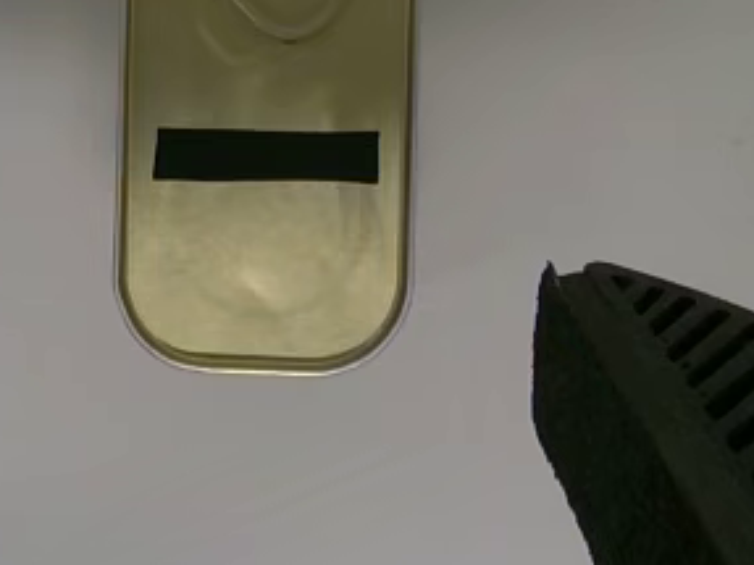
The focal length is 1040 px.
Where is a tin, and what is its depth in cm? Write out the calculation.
Location: (261, 237)
Endpoints: (121, 103), (409, 111)
Size in the image = √((409 - 121)² + (111 - 103)²) = 288 px
Real size ≈ 5.6 cm
Depth = focal length × real size / size in the image = 1040 × 5.6 / 288 = 20.2 cm
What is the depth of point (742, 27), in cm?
24.5
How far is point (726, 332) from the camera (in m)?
0.097
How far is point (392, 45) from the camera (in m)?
0.198
